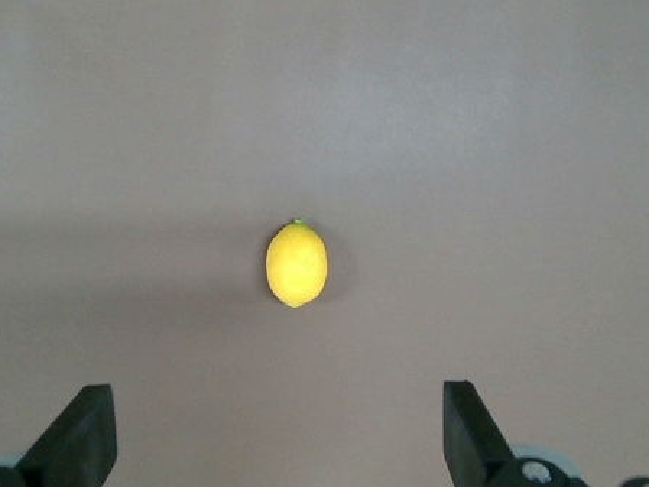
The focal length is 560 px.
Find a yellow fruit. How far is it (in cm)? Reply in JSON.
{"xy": [295, 257], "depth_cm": 58.5}
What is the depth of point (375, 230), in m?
0.628
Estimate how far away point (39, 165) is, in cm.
61.2
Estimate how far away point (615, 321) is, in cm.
63.5
